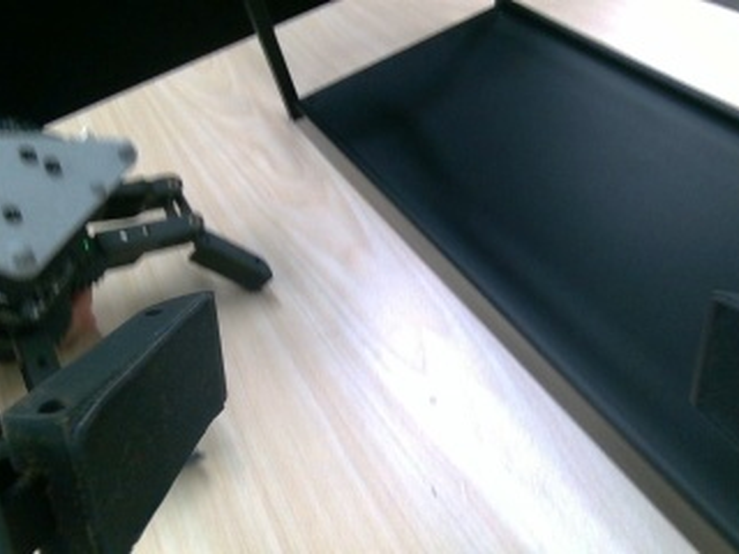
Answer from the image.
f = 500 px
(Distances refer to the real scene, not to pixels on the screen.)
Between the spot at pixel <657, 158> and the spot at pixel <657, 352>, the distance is 12.9 centimetres.
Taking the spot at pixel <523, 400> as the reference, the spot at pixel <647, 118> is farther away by 7.8 centimetres.
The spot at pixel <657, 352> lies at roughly 21.2 centimetres from the camera.
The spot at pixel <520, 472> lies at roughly 20.2 centimetres from the camera.
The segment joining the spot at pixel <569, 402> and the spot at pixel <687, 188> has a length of 14.6 centimetres.
